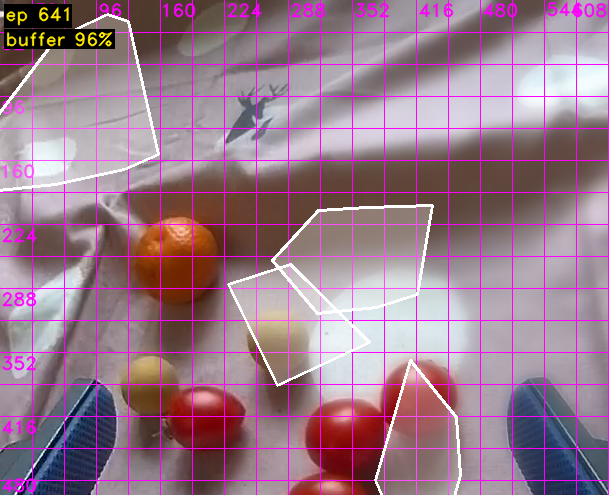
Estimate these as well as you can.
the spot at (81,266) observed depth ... 11.2 inches.
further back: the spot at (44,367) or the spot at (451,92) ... The spot at (451,92).
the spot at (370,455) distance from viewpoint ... 7.4 inches.
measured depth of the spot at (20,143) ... 18.2 inches.
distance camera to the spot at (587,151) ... 8.8 inches.
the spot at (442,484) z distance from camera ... 7.3 inches.
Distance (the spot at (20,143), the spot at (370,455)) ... 16.8 inches.
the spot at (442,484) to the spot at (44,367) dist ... 7.4 inches.
